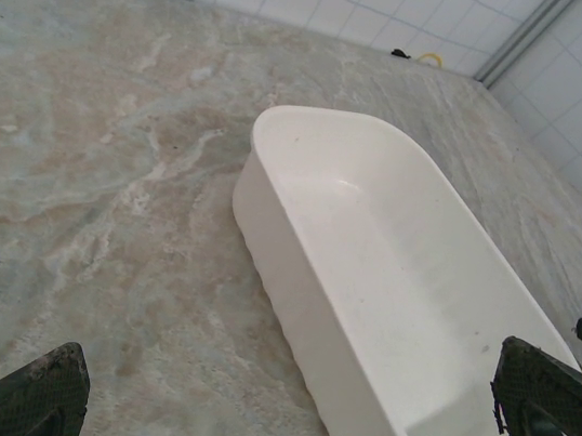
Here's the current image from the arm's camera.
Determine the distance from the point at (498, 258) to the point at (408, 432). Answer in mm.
Somewhere around 131 millimeters.
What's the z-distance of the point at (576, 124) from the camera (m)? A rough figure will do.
Around 0.74 meters.
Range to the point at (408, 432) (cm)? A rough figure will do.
The point at (408, 432) sits about 25 centimeters away.
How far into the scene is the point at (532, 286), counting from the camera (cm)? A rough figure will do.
Roughly 42 centimeters from the viewpoint.
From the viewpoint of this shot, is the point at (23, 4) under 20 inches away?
yes
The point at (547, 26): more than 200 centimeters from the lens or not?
no
